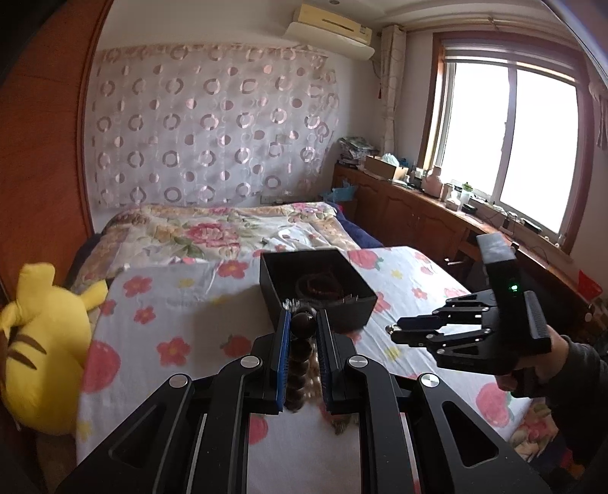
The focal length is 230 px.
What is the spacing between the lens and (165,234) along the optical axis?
0.97m

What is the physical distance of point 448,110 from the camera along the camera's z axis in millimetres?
1504

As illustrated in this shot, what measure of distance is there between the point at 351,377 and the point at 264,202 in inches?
88.56

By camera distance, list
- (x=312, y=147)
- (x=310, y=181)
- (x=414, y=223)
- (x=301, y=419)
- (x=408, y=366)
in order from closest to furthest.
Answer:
(x=301, y=419) < (x=408, y=366) < (x=414, y=223) < (x=312, y=147) < (x=310, y=181)

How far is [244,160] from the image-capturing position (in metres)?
1.91

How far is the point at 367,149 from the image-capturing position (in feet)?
6.82

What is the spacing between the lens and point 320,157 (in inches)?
85.21

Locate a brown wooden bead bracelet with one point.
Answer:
(300, 357)

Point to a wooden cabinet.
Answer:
(418,213)

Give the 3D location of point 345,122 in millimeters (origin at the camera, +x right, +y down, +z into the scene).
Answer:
(423, -1387, 2084)

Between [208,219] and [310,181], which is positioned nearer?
[208,219]

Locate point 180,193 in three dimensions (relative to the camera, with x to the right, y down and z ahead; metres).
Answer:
(-1.084, -0.574, 1.801)

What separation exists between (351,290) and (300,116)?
2.04 metres

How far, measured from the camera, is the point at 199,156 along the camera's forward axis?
67.44 inches

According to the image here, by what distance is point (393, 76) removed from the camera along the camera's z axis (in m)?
1.63

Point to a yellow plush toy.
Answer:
[42, 342]

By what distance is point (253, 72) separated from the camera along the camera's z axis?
149.0 centimetres

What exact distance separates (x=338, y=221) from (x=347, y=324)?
1126 mm

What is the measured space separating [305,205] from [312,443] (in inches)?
57.86

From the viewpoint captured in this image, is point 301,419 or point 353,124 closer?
point 301,419
